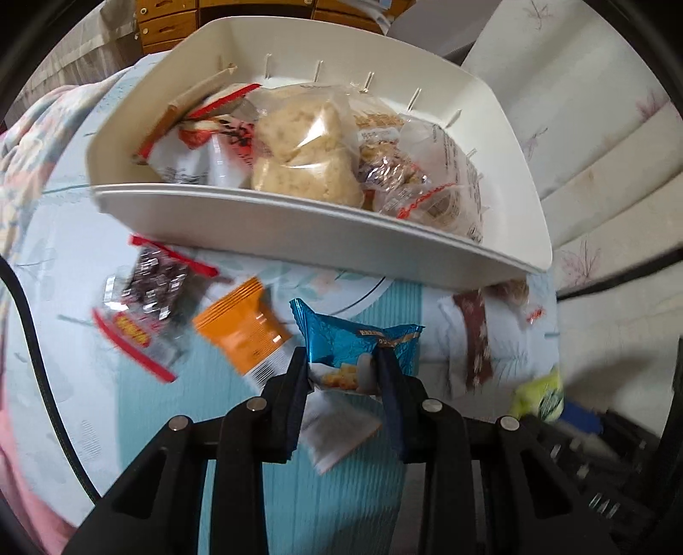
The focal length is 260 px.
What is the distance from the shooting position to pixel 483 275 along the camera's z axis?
0.492 feet

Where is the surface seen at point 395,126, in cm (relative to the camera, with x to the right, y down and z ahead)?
(4.5, -13.3, 18.3)

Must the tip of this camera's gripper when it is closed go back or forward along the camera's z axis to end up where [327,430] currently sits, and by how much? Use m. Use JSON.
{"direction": "forward", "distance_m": 0.026}

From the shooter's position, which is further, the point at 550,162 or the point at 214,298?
the point at 550,162

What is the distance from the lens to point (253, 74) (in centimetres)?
21.4

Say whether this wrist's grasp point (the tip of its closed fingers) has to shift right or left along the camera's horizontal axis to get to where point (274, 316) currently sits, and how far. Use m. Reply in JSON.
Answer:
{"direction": "left", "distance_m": 0.042}

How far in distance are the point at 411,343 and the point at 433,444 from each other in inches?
2.85

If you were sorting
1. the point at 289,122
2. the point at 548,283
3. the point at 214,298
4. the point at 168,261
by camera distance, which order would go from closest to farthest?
the point at 289,122, the point at 168,261, the point at 214,298, the point at 548,283

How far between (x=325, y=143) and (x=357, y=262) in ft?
0.237

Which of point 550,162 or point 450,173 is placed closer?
point 450,173

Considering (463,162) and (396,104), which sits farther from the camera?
(396,104)

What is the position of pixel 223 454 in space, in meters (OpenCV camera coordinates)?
(-0.029, 0.042, 0.052)

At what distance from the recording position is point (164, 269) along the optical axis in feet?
0.443

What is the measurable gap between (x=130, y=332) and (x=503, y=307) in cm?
30.7

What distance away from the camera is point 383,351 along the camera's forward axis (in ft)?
0.357

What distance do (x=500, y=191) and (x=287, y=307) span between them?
8.01 inches

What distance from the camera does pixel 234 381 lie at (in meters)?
0.152

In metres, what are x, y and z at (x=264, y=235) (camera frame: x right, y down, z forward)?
(-0.038, -0.028, 0.128)

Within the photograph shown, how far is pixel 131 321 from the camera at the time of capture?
13.1cm

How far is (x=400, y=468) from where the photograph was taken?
0.161 m

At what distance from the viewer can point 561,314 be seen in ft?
0.791

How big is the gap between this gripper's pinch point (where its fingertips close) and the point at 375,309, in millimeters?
64

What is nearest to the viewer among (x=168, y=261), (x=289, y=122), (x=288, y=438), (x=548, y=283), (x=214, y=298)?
(x=288, y=438)

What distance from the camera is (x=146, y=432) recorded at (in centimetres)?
12.6

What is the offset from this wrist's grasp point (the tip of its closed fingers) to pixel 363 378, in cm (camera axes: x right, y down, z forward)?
(1.0, 0.4, -2.0)

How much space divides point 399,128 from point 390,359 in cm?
17.9

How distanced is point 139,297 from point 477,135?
0.335 m
